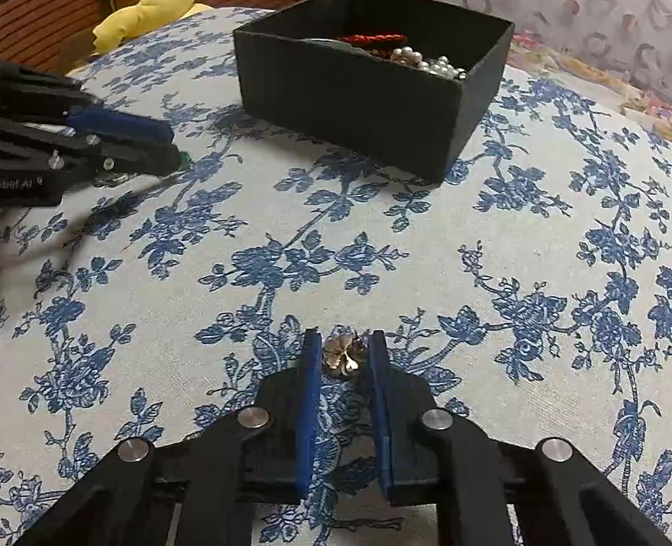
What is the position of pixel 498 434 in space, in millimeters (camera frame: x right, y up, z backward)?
(53, -54, -113)

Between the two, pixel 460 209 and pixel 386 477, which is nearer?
pixel 386 477

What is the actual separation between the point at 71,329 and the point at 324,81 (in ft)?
0.526

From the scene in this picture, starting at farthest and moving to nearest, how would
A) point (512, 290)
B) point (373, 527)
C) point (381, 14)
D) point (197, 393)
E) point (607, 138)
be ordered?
point (381, 14) → point (607, 138) → point (512, 290) → point (197, 393) → point (373, 527)

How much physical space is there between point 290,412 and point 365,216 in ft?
0.343

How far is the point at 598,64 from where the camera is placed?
1418mm

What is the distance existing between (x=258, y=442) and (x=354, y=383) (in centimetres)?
5.5

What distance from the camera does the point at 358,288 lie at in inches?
5.82

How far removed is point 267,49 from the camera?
17.2 centimetres

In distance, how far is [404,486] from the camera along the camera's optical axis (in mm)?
67

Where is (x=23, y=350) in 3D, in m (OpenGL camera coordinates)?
(-0.136, -0.037, -0.127)

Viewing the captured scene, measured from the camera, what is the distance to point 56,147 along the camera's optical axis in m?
0.119

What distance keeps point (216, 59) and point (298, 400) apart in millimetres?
295

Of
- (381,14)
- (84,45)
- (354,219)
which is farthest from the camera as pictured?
(84,45)

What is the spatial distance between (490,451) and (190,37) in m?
0.414

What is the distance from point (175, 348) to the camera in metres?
0.132

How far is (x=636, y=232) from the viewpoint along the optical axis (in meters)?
0.164

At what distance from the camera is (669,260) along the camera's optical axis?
0.499 ft

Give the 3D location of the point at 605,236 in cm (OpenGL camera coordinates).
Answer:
(13.5, 1.6, -16.1)

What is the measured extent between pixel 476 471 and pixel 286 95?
19.0cm

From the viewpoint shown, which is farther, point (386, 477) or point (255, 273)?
point (255, 273)

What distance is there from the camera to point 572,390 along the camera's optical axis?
119mm

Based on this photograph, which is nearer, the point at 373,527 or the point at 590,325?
the point at 373,527
